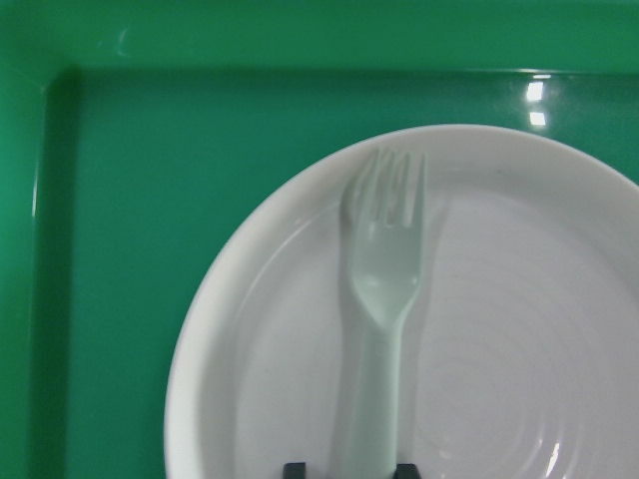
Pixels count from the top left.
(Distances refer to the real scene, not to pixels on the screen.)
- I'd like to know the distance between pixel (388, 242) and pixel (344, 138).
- 4.2 cm.
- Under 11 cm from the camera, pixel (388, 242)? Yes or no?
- No.
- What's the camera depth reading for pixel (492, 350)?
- 15.5 cm.
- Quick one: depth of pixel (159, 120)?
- 16.5 cm.
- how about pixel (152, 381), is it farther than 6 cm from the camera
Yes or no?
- Yes.
